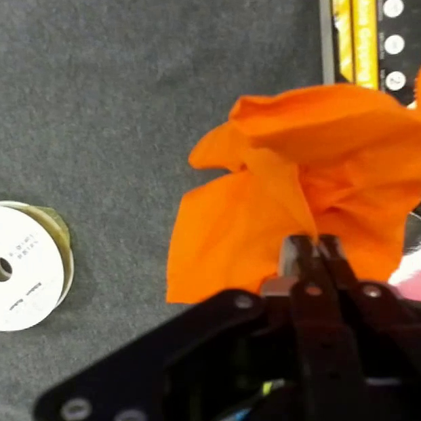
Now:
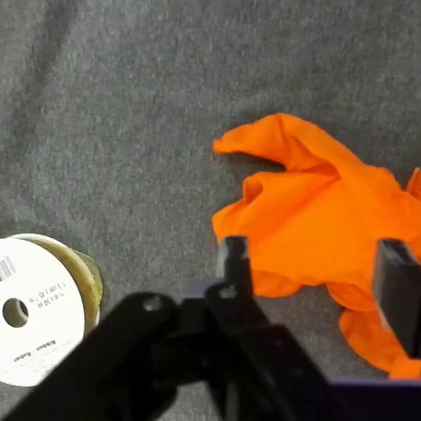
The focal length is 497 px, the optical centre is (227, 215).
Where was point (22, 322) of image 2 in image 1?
[6, 277]
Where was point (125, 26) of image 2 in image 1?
[28, 6]
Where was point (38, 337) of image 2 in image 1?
[26, 283]
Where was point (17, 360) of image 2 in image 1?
[12, 308]
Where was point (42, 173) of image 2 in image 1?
out of view
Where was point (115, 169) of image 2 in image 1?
[52, 128]
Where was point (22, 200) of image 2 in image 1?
out of view
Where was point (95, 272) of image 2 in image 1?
[59, 220]
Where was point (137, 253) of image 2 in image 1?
[89, 194]
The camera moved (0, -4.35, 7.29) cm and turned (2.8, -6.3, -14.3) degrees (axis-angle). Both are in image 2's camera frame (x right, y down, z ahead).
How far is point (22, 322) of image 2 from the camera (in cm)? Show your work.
Same point in image 1: (6, 277)
Lens distortion: small
Without the rotation = (6, 277) rotated by (-2.8, 6.3, 14.3) degrees = (56, 250)
Shift in y = 250 - 322 = -72 px
Pixels from centre = 250 - 215 = 35 px
Depth = (focal length × move down - pixels from centre × move ahead) / shift = (497 × (-4.35) - 35 × 7.29) / (-72) = (-2161.95 - 255.15) / (-72) = -2417.1 / (-72) = 33.6 cm
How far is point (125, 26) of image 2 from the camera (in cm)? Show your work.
Same point in image 1: (28, 6)
Lens distortion: small
Without the rotation = (28, 6) rotated by (-2.8, 6.3, 14.3) degrees = (143, 6)
Shift in y = 6 - 26 = -20 px
Pixels from centre = 6 - 215 = -209 px
Depth = (focal length × move down - pixels from centre × move ahead) / shift = (497 × (-4.35) - (-209) × 7.29) / (-20) = (-2161.95 - (-1523.61)) / (-20) = -638.34 / (-20) = 31.9 cm
